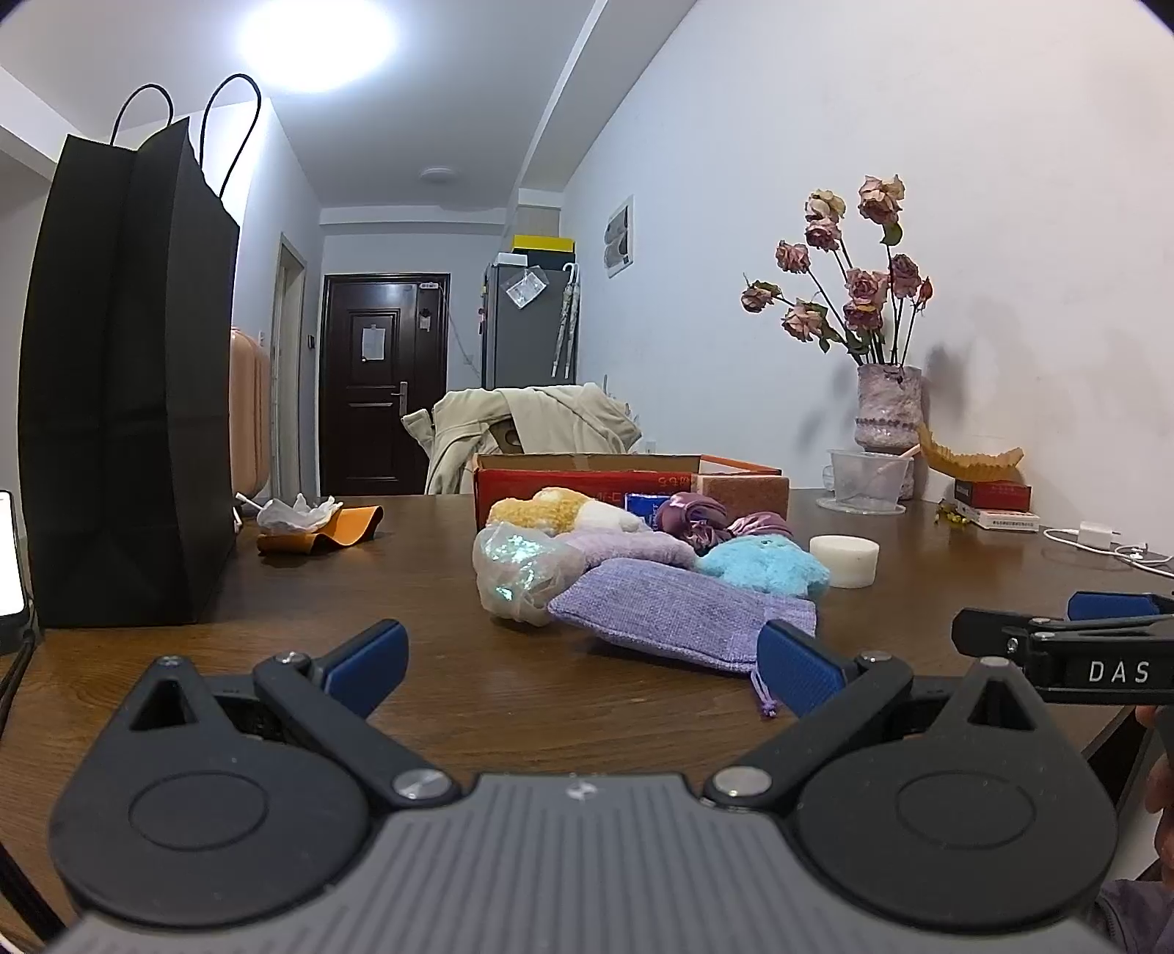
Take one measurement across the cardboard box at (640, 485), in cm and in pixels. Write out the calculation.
True span ≈ 30.9 cm
Endpoints: (474, 491), (788, 481)
Span in pixels = sqrt((788 - 474)^2 + (491 - 481)^2) = 314 px
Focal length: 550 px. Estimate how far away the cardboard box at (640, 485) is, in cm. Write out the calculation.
Depth = focal length * true span / span in pixels = 550 * 30.9 / 314 = 54.1 cm
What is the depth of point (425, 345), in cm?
469.2
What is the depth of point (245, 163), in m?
2.186
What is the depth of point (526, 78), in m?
2.358
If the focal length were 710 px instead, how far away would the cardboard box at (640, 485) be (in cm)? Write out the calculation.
Depth = focal length * true span / span in pixels = 710 * 30.9 / 314 = 69.9 cm
